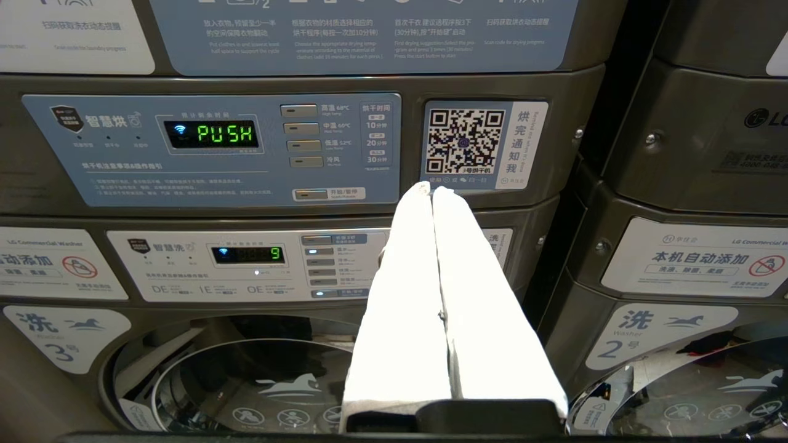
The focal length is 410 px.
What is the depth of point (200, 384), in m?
0.61
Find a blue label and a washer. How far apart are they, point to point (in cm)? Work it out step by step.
Blue label: at (231, 37), depth: about 27.2 cm
Washer: at (663, 328), depth: about 51.2 cm
Offset across the image: about 51.6 cm
Depth offset = 51.2 - 27.2 = 24.0 cm
Total distance = sqrt(offset across the image^2 + depth offset^2) = sqrt(51.6^2 + 24.0^2) = 56.9 cm
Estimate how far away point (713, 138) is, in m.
0.34
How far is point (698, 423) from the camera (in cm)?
71.1
